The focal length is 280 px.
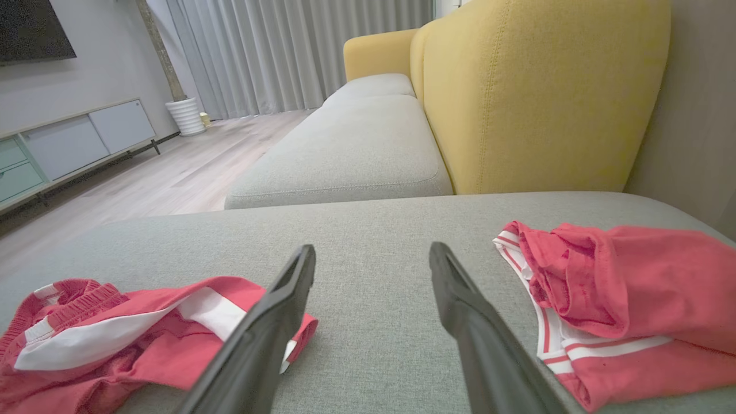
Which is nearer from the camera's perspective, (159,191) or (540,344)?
(540,344)

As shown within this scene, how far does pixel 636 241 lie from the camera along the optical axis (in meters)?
0.23

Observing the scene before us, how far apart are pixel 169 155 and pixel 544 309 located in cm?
305.5

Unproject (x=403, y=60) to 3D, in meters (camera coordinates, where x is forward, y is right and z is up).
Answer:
(2.487, 0.315, 1.500)

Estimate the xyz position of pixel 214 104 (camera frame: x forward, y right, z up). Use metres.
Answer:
(3.719, -2.047, 1.671)

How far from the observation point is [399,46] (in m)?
2.44

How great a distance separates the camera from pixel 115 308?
9.89 inches

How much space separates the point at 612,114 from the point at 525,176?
0.16 m

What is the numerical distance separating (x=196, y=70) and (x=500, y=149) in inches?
167.80

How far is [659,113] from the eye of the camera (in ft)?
1.49

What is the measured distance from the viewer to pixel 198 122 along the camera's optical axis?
10.374 feet

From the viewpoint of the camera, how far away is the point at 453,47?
0.65m

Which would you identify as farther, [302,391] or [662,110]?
[662,110]

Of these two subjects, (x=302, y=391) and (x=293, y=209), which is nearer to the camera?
(x=302, y=391)

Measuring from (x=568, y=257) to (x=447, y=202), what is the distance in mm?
229

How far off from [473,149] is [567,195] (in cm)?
18.5

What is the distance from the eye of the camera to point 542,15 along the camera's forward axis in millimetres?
405

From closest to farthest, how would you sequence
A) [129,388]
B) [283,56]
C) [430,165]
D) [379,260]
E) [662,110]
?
[129,388] < [379,260] < [662,110] < [430,165] < [283,56]

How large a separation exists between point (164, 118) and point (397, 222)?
3654 mm

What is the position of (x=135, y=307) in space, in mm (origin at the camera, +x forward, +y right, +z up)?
(248, -208, -69)

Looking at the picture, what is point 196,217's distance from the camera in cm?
51.9

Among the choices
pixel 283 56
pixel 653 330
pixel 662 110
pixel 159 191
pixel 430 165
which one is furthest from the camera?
pixel 283 56

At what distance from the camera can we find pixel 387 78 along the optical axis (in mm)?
2210
